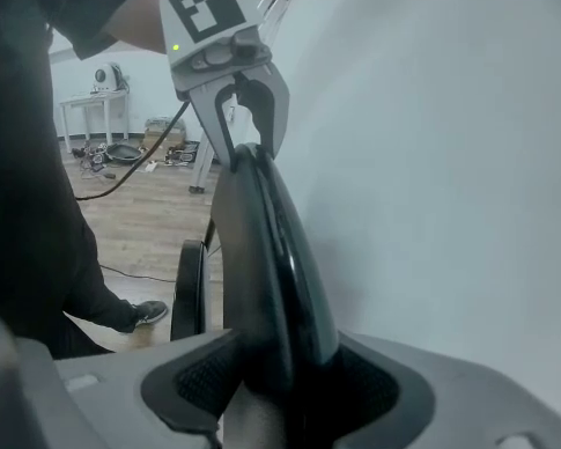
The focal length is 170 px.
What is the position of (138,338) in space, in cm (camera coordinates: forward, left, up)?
(68.6, 80.1, -60.8)

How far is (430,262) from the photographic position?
12.4 centimetres

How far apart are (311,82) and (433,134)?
0.39 metres

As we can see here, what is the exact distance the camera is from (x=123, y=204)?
1292mm

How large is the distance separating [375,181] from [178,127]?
3025 millimetres

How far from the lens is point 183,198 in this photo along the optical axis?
1.61 metres

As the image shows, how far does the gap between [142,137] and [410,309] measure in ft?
12.17

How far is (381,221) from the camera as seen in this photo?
187 millimetres

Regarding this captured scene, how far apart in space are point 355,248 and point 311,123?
0.31 metres

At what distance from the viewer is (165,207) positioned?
56.67 inches

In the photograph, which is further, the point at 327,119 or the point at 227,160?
the point at 327,119

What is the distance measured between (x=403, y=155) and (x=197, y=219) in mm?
1556

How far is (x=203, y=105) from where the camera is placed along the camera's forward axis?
17.5 centimetres

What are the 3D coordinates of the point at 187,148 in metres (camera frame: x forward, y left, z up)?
(2.164, 1.254, 1.054)

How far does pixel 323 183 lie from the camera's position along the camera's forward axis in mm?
304

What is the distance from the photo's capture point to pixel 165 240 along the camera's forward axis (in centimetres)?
119.4

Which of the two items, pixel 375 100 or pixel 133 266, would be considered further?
pixel 133 266

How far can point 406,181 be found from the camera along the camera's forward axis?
0.16 m

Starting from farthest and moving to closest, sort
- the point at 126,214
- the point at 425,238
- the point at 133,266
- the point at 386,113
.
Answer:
the point at 126,214 > the point at 133,266 > the point at 386,113 > the point at 425,238

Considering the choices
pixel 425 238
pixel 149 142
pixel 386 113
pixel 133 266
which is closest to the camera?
pixel 425 238

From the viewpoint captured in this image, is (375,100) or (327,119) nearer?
(375,100)

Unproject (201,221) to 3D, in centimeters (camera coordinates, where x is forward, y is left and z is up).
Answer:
(145.8, 68.8, 3.4)

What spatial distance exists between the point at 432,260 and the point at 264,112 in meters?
0.25
